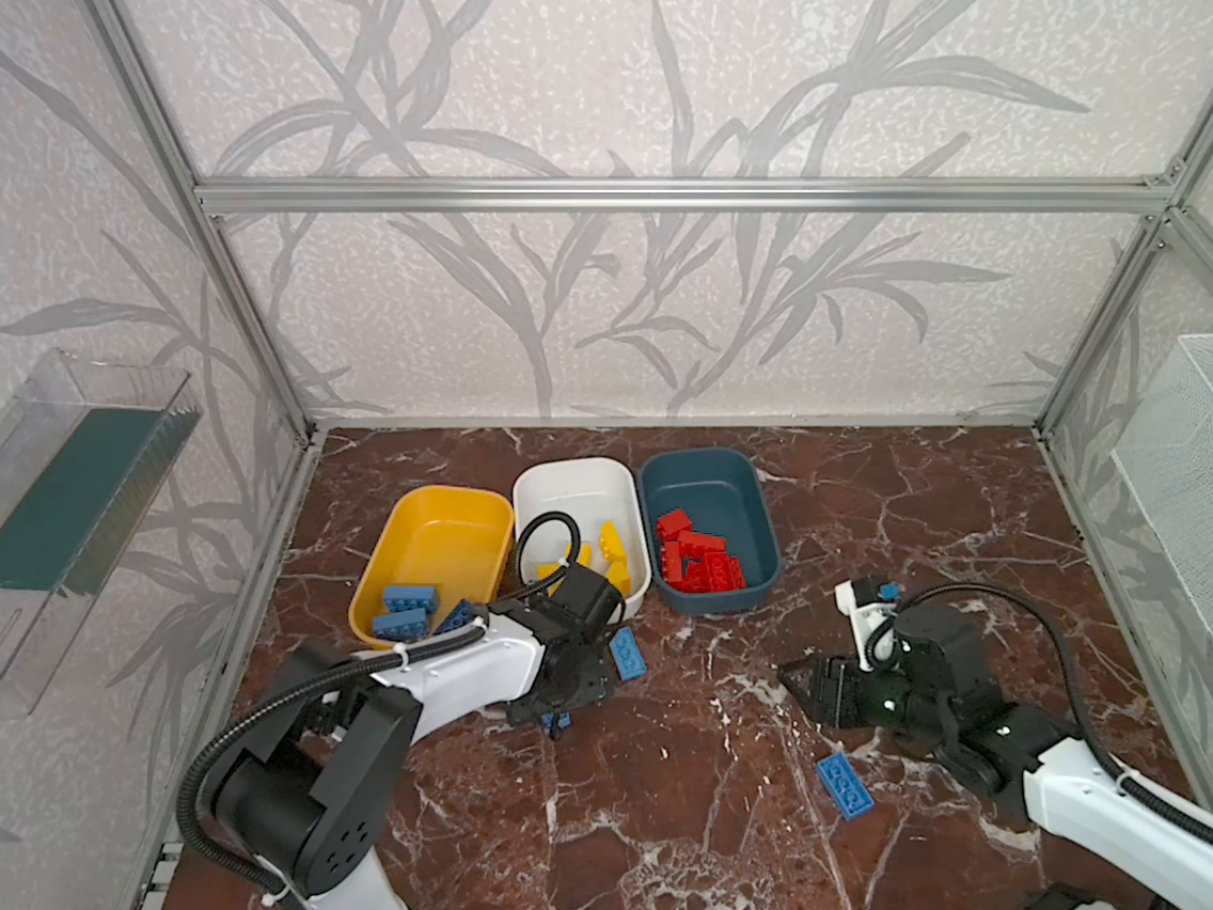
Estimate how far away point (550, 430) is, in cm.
123.3
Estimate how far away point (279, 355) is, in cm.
114.6
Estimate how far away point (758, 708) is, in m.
0.937
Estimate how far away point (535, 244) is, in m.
1.037
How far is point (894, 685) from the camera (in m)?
0.723
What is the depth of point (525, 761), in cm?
89.3
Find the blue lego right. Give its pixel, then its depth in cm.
(836, 770), 86.7 cm
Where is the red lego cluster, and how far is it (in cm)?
(694, 562), 103.8 cm
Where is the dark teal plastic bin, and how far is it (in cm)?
(725, 490), 113.6 cm
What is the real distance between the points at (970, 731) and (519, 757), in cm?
49.3
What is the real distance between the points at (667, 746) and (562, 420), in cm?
57.1
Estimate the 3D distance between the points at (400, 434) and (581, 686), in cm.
57.6
